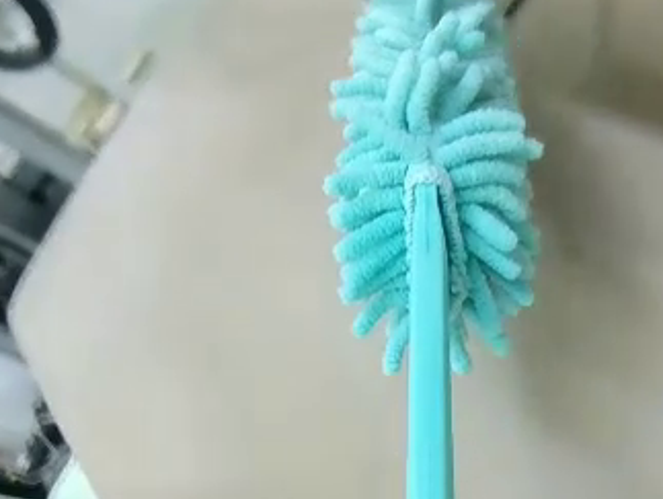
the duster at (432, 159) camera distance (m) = 0.210
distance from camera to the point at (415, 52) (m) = 0.236
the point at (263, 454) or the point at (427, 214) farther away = point at (263, 454)
